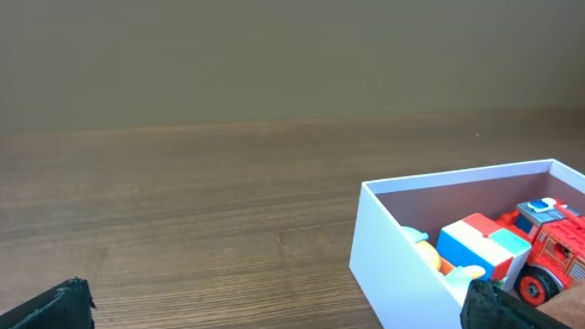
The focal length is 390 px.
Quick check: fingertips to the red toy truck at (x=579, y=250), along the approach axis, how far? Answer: 148mm
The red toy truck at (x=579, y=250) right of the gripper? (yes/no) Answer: Yes
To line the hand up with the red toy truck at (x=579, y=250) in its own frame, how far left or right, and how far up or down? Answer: 215mm right; 105mm down
